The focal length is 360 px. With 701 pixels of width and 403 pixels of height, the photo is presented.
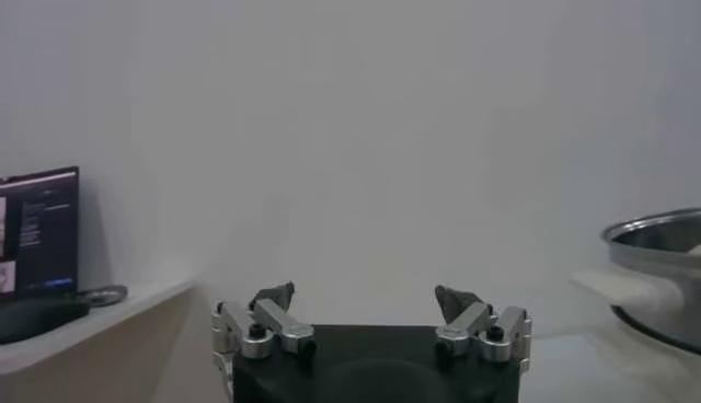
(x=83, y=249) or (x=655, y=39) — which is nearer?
(x=655, y=39)

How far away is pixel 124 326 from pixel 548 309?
82.7cm

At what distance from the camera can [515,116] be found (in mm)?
627

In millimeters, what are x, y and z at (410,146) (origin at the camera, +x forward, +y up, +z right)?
(648, 110, 107)

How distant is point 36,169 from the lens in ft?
2.446

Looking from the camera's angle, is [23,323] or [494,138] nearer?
[23,323]

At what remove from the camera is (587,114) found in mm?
616

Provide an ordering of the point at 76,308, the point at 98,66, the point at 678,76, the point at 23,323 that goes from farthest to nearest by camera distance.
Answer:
the point at 98,66
the point at 678,76
the point at 76,308
the point at 23,323

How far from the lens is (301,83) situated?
667 millimetres

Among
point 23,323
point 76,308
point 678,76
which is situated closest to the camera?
point 23,323

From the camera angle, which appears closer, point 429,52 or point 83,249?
point 429,52

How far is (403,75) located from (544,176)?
30.5 centimetres

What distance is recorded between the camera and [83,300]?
1.705ft

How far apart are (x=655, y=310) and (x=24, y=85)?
1.070 m

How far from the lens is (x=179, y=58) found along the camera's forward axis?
69.4 cm

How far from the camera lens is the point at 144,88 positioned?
0.706 meters

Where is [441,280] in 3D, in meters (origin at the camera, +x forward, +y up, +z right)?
(0.653, -0.133, 0.165)

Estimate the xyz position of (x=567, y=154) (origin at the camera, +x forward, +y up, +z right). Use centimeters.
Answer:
(62.0, 9.1, 37.6)

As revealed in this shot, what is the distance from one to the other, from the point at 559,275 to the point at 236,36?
73.3cm

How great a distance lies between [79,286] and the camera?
74.3 cm

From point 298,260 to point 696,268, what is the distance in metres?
0.551

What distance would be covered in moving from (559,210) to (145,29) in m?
0.846

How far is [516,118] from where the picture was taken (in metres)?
0.627
